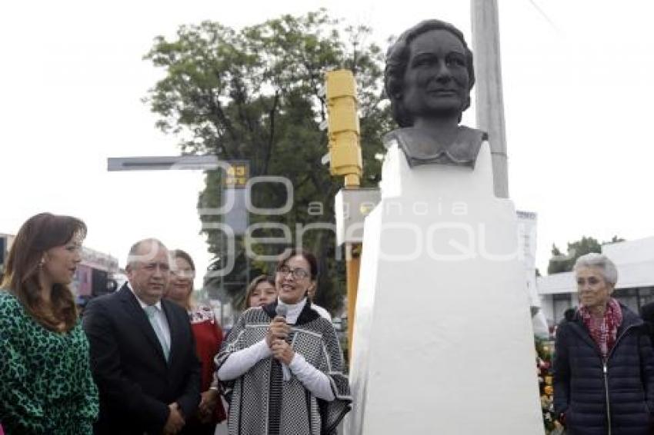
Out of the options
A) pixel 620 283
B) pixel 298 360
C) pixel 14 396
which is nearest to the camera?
pixel 14 396

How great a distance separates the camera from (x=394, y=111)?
4.77 m

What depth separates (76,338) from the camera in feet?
10.3

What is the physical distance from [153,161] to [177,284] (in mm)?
8617

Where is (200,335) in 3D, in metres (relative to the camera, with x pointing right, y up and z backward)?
(-0.82, -0.77, -4.55)

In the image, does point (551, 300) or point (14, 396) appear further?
point (551, 300)

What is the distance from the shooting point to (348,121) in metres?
6.50

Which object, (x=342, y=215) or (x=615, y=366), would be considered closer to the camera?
(x=615, y=366)

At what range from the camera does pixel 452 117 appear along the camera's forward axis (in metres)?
4.43

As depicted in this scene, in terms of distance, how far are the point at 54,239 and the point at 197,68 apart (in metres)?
19.2

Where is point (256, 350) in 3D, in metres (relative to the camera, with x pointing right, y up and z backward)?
(-0.37, -0.70, -3.69)

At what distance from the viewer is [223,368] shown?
380cm

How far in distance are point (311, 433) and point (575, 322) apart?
1.74 meters

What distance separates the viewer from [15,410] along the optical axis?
278 cm

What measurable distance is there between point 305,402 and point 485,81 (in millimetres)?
3478

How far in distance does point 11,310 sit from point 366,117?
2025 centimetres

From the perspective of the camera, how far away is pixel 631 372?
3.98 metres

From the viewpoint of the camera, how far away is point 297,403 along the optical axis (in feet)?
12.1

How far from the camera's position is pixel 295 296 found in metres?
3.93

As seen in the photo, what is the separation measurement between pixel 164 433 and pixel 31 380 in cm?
106

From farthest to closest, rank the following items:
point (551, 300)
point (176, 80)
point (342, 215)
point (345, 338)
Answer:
point (551, 300) > point (176, 80) > point (345, 338) > point (342, 215)

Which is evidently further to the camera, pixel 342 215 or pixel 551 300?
pixel 551 300

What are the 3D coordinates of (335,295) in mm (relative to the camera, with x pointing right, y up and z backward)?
(250, -2413, -21625)
